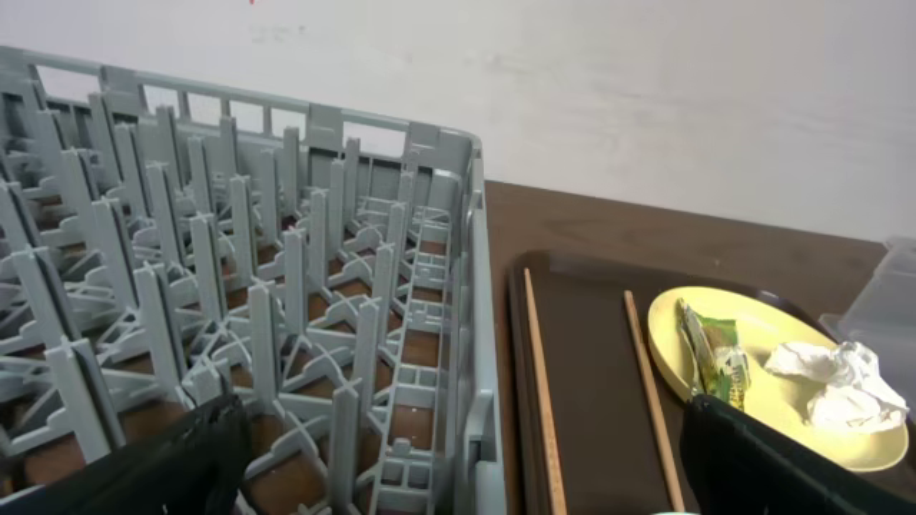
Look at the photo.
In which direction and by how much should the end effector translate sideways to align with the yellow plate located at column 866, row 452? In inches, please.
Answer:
right 10.9
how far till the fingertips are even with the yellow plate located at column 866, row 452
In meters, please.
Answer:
0.154
